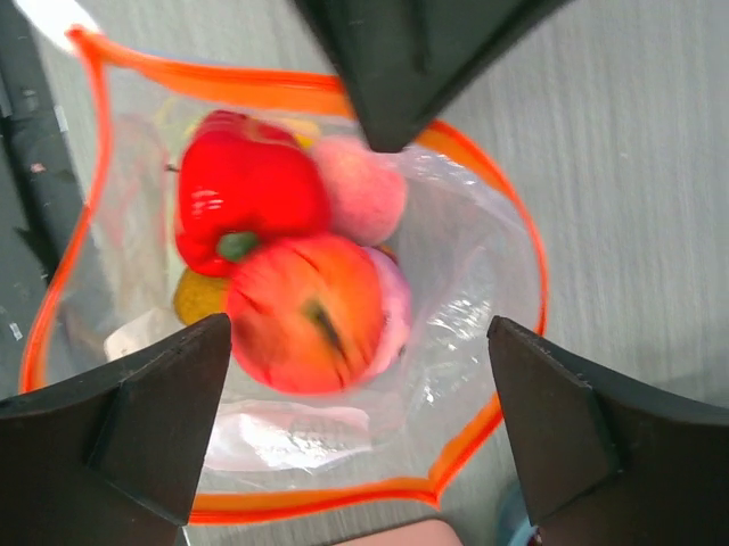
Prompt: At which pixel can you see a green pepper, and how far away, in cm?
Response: I can't see the green pepper here.

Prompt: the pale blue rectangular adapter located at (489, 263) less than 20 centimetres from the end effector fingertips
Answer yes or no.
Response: I can't spot any pale blue rectangular adapter.

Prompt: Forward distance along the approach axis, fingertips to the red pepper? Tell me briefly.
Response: 6.2 centimetres in the pointing direction.

